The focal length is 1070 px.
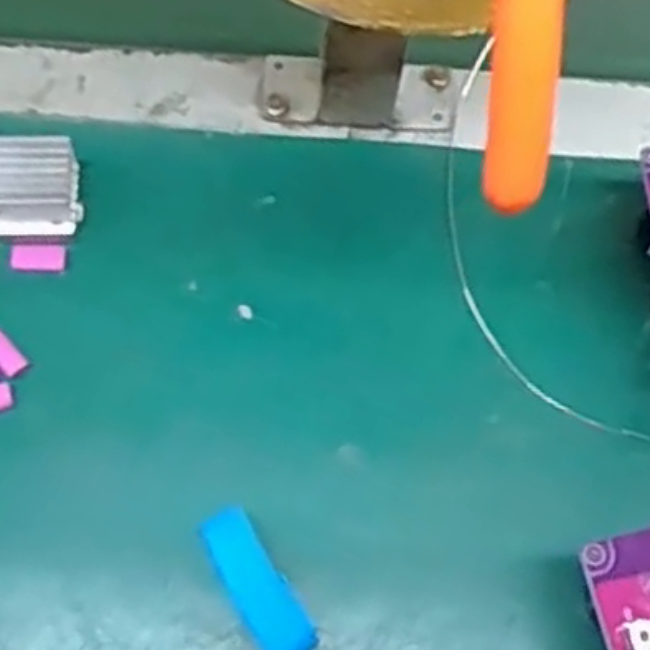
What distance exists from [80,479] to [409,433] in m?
0.153

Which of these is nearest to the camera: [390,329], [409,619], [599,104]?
[409,619]

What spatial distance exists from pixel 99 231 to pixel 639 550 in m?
0.293

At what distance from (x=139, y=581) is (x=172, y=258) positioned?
15.7cm

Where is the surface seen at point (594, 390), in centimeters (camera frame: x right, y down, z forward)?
(12.9, 3.1, 51.3)

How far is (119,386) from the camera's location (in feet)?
1.652

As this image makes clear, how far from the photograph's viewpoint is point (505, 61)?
18.9cm

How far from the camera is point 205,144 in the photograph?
1.808ft

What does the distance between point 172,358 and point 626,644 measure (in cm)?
23.8

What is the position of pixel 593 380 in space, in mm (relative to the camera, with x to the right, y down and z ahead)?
(129, 27, 515)

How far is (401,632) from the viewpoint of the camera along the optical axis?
1.538 feet

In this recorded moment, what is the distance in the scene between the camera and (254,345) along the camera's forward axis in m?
0.519

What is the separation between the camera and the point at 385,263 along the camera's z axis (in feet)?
1.757

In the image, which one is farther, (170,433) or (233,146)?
(233,146)

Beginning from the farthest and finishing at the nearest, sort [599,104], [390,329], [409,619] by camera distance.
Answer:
[599,104] → [390,329] → [409,619]

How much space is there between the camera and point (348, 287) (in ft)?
1.750

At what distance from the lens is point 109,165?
0.543 m

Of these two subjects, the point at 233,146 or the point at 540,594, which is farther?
the point at 233,146

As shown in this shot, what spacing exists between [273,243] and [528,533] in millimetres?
188

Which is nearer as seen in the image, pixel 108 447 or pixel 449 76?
pixel 108 447

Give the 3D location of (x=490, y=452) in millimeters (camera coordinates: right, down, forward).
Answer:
(77, 60, 498)

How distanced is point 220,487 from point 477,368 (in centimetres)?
13.4

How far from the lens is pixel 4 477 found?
48.6 centimetres
